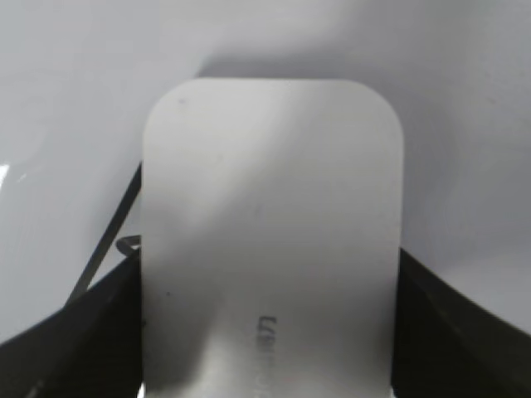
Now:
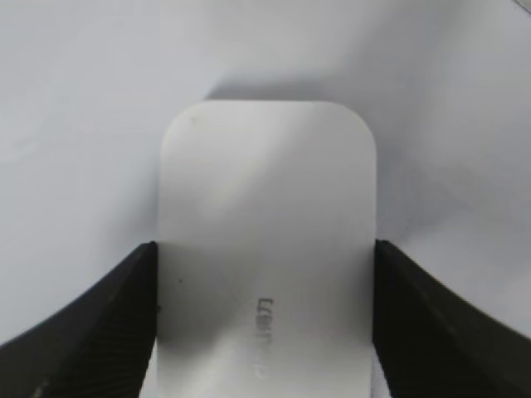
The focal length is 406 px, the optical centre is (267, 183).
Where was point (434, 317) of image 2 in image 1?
on the gripper
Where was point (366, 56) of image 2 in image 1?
out of view
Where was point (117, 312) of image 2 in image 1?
on the gripper
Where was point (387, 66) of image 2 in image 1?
out of view
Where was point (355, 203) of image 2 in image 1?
[249, 117]
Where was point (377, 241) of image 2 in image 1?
on the gripper
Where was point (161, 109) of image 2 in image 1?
[58, 52]
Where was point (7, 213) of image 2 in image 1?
out of view
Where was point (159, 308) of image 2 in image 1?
on the gripper
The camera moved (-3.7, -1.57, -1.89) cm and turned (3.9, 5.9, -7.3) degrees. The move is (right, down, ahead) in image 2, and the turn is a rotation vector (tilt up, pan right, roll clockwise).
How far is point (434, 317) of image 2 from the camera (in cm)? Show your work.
Match in image 1: it moves with the camera, so can't triangulate
Depth by eye ≈ 8.1 cm
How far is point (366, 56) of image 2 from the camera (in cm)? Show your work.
Match in image 1: out of view, so can't triangulate
Depth by eye ≈ 14.4 cm
